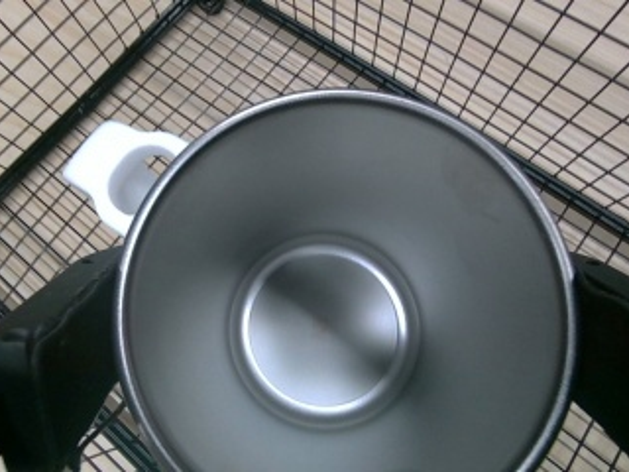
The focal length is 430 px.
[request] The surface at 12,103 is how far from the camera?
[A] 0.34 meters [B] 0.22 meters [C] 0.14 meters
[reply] [B]
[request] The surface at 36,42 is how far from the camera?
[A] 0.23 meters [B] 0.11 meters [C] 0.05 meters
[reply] [A]
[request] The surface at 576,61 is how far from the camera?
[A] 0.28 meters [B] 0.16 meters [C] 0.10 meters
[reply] [B]
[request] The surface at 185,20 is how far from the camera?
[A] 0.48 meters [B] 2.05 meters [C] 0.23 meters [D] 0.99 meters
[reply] [C]
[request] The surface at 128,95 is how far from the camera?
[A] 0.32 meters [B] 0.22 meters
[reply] [B]
